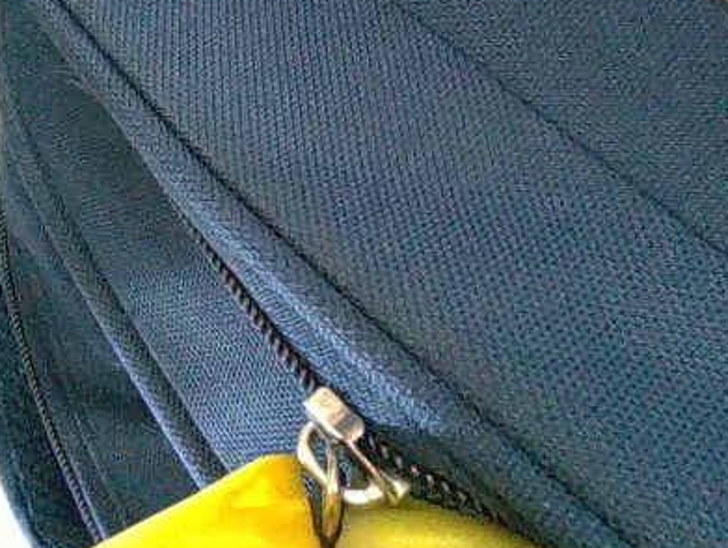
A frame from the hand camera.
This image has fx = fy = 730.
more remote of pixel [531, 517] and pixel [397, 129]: Pixel [397, 129]
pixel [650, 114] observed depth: 9 cm
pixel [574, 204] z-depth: 9 cm
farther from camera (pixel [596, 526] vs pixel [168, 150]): Pixel [168, 150]
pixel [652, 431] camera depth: 8 cm
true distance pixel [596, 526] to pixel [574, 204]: 4 cm
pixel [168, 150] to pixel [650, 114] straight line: 6 cm
